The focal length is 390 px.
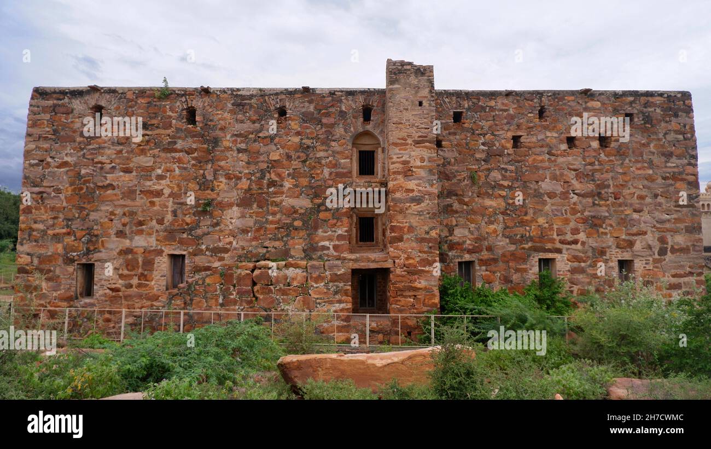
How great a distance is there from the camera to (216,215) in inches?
432

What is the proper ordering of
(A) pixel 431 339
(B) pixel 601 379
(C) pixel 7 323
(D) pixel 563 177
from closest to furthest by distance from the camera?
(B) pixel 601 379 → (C) pixel 7 323 → (A) pixel 431 339 → (D) pixel 563 177

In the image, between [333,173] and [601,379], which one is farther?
[333,173]

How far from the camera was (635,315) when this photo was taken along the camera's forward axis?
24.2 feet

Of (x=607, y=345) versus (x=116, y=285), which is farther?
(x=116, y=285)

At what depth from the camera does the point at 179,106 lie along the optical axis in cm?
1123

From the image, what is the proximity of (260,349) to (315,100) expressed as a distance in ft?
22.5

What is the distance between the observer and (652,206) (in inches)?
461

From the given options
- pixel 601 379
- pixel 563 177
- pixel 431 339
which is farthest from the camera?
pixel 563 177

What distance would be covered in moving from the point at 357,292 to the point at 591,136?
845 centimetres

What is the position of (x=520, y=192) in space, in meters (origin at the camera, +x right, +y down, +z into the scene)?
(4.83, -0.95, 11.57)

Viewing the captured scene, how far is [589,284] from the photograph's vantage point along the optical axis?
1141 cm

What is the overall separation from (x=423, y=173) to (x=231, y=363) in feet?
20.9

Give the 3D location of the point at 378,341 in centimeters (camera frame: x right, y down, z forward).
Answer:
(58, 298, 1005)

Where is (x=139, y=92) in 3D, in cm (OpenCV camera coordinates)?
(-616, -375, 1123)

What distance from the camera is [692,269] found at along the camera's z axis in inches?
458

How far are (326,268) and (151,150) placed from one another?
6000 millimetres

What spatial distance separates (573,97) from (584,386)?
8.98m

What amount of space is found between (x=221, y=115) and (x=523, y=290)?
991 centimetres

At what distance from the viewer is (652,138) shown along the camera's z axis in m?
11.8

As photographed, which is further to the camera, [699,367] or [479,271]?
[479,271]

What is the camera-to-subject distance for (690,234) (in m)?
11.7

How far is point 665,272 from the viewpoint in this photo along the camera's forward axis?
1158 cm
